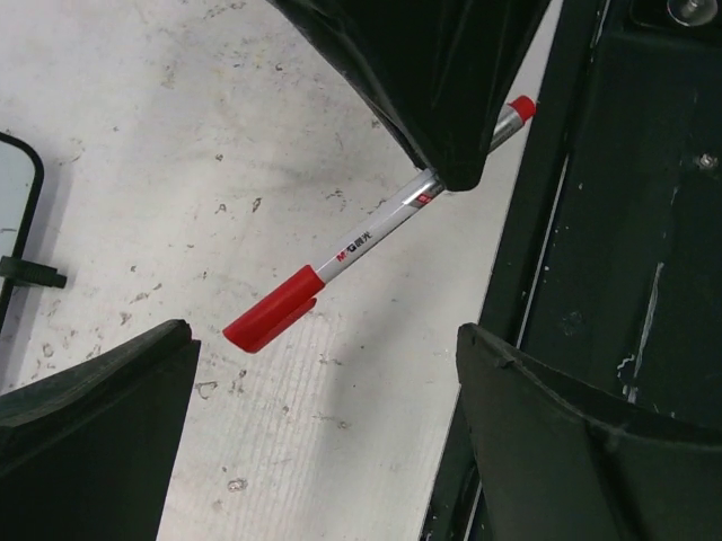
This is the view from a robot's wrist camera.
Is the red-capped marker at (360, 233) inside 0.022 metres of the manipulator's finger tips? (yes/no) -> no
